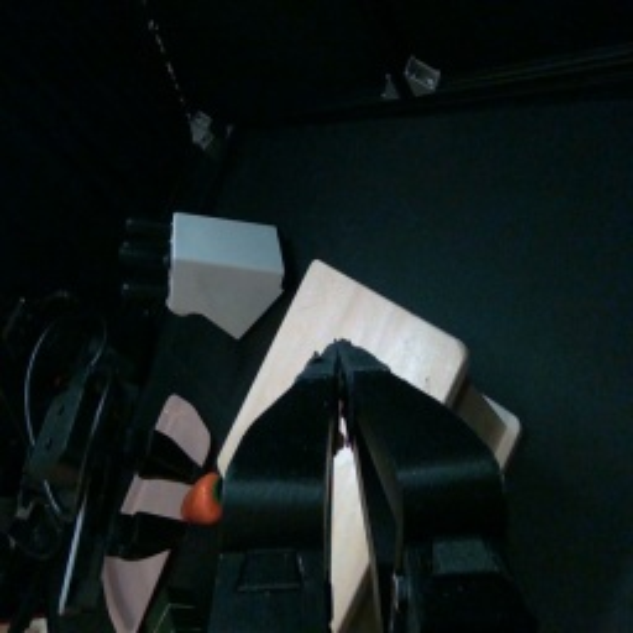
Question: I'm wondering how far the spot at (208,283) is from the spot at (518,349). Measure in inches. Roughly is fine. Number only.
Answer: 13

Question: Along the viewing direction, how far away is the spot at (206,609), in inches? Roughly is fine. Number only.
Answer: 17

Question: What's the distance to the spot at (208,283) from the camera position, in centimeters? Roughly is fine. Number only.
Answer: 47

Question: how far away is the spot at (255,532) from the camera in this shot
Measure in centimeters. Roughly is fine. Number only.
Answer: 7

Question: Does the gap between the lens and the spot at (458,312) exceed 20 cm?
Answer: yes

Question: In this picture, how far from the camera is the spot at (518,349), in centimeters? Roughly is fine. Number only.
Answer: 30

